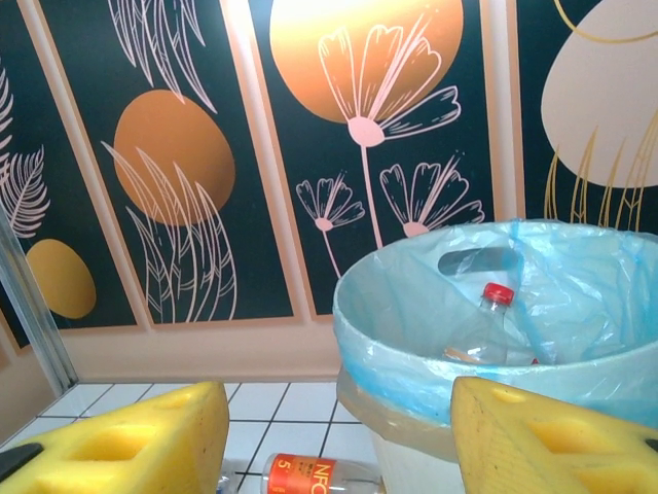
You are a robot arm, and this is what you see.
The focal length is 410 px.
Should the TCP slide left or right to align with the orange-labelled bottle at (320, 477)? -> Left.
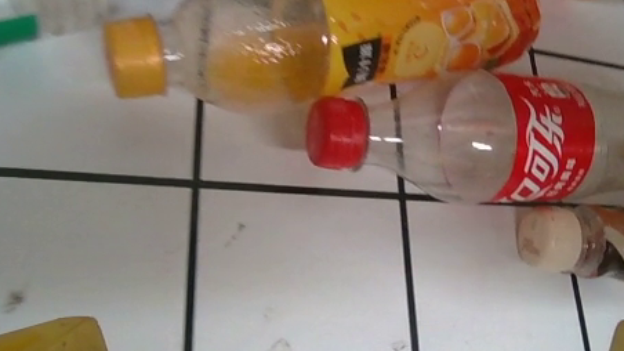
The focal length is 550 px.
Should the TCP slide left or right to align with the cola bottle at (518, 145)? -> Right.
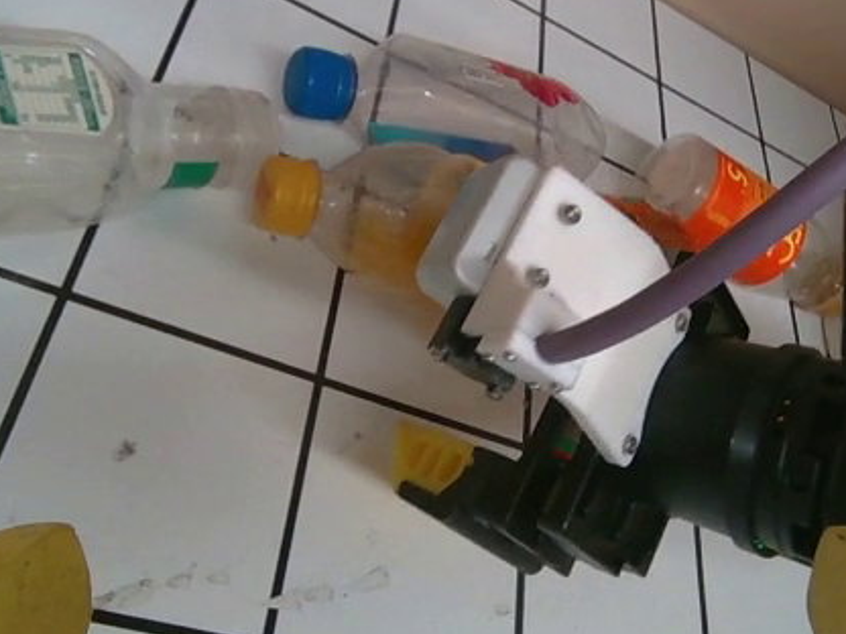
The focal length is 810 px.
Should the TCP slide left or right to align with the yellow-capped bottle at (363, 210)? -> Left.
